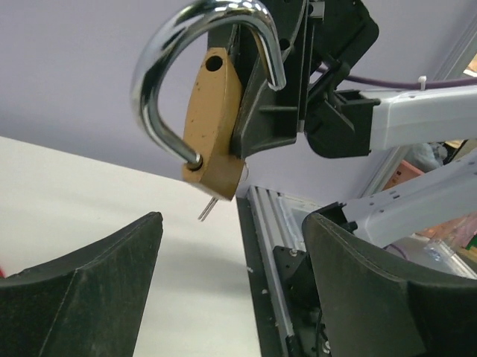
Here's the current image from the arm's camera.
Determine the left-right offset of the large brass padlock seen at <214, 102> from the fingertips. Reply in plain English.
The TCP must translate sideways to align with the large brass padlock seen at <214, 102>, by 8mm left.
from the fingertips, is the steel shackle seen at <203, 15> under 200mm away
Yes.
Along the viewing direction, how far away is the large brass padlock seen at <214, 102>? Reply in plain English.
The distance from the camera to the large brass padlock seen at <214, 102> is 131mm.
